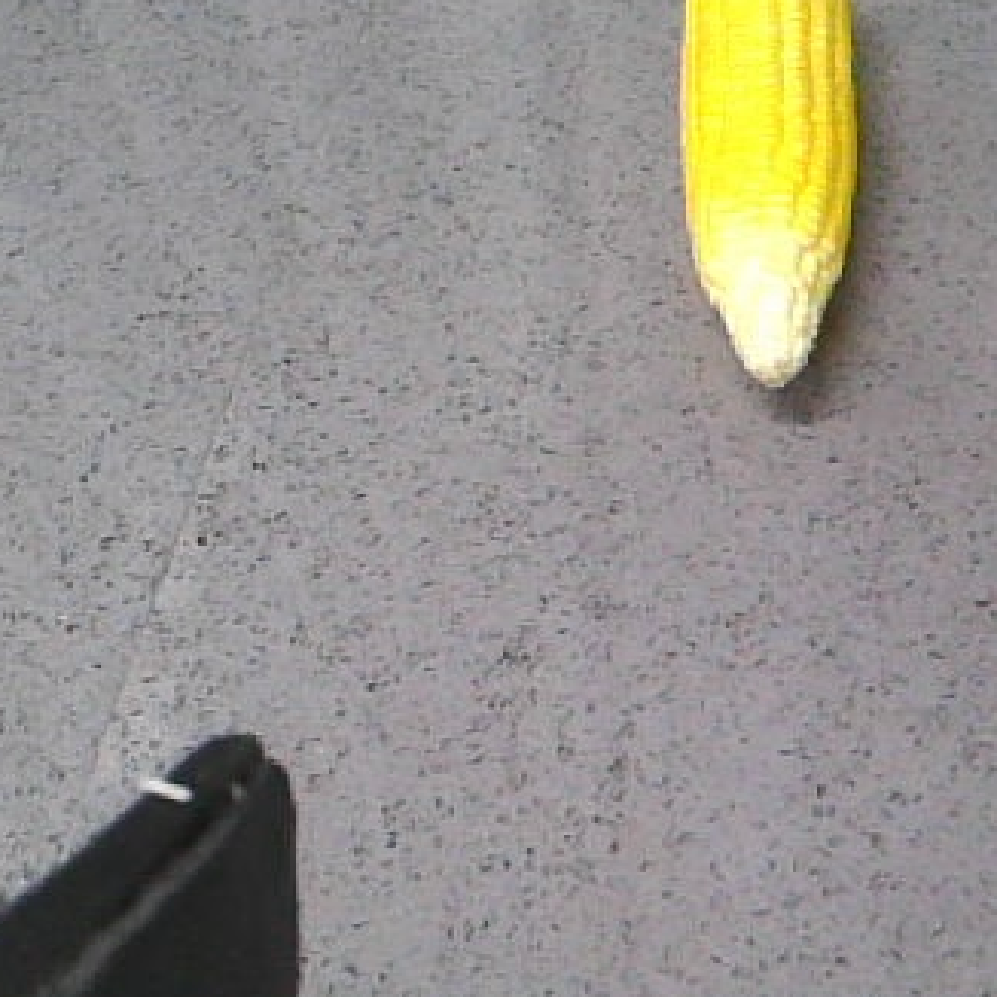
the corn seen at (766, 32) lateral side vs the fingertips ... Right.
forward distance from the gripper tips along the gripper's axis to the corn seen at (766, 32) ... 0.324 meters.
